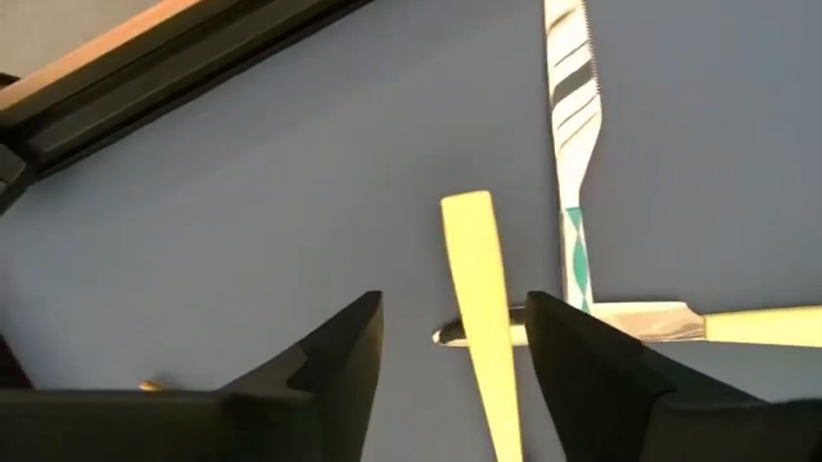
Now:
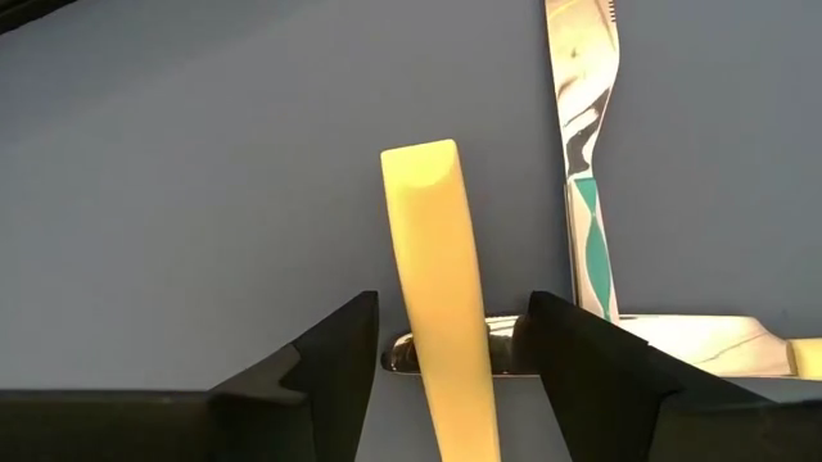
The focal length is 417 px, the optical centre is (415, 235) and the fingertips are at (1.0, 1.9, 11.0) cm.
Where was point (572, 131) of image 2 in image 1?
[565, 176]
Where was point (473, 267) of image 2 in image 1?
[501, 278]
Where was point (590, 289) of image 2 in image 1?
[574, 284]
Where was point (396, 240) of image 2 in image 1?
[451, 260]
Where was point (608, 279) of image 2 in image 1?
[587, 278]
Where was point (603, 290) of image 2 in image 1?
[583, 285]
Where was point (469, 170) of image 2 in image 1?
[497, 208]
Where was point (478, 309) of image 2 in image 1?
[504, 307]
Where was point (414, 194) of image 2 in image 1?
[463, 230]
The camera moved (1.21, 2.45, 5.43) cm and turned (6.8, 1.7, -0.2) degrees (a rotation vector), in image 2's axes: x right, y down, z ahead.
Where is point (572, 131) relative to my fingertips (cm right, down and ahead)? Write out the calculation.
In image 1: (565, 176)
Lens distortion: small
With the camera's turn undone = (565, 176) rotated by (-6.8, -1.7, 0.2) degrees = (550, 227)
Parallax in y = 227 - 131 = 96 px
Pixels from centre = 227 - 235 = -8 px
Depth = (focal length * move down - pixels from centre * move ahead) / parallax = (417 * 2.45 - (-8) * 5.43) / 96 = (1021.65 - (-43.44)) / 96 = 1065.09 / 96 = 11.1 cm
Right of the camera = (x - centre x) * depth / focal length = (572 - 415) * 11.1 / 417 = 4.2 cm
Down from the camera = (y - centre y) * depth / focal length = (131 - 235) * 11.1 / 417 = -2.8 cm
From the fingertips = (right, down, depth) - fingertips = (4.2, -2.8, 11.1) - (1.0, 1.9, 11.0) = (3.2, -4.7, 0.1) cm
Is that point where the fingertips would close? no
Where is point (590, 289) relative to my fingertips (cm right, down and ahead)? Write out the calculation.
In image 1: (574, 284)
Lens distortion: small
With the camera's turn undone = (574, 284) rotated by (-6.8, -1.7, 0.2) degrees = (563, 335)
Parallax in y = 335 - 289 = 46 px
Pixels from centre = 335 - 235 = 100 px
Depth = (focal length * move down - pixels from centre * move ahead) / parallax = (417 * 2.45 - 100 * 5.43) / 46 = (1021.65 - 543) / 46 = 478.65 / 46 = 10.4 cm
Right of the camera = (x - centre x) * depth / focal length = (590 - 415) * 10.4 / 417 = 4.4 cm
Down from the camera = (y - centre y) * depth / focal length = (289 - 235) * 10.4 / 417 = 1.3 cm
From the fingertips = (right, down, depth) - fingertips = (4.4, 1.3, 10.4) - (1.0, 1.9, 11.0) = (3.4, -0.6, -0.6) cm
Is that point where the fingertips would close? maybe
